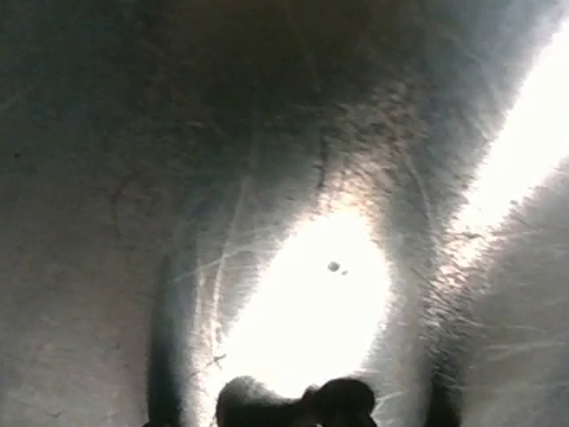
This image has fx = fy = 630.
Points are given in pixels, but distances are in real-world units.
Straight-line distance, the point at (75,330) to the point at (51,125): 30 mm.
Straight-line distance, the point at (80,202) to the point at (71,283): 12 mm.
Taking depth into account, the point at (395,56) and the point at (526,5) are 14 mm apart.
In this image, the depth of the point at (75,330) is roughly 85 mm.
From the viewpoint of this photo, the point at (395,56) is 65 mm away.
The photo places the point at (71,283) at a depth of 81 mm.
